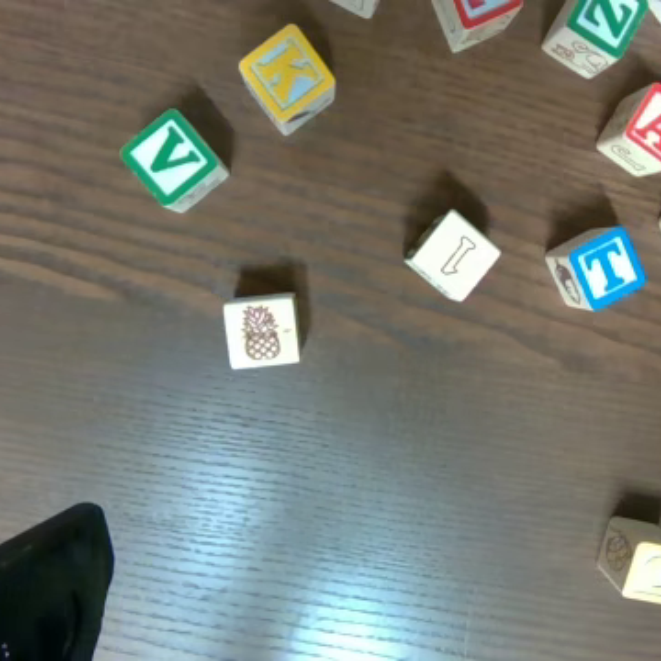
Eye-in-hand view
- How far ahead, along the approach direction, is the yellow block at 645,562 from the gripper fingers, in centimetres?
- 14.5 centimetres
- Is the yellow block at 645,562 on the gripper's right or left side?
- right
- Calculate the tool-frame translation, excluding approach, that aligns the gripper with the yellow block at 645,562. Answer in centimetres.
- 12.7 centimetres right; 16.2 centimetres down
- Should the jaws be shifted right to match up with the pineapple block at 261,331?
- no
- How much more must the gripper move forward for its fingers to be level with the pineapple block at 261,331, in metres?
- 0.163 metres
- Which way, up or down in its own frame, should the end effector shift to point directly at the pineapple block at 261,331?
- down
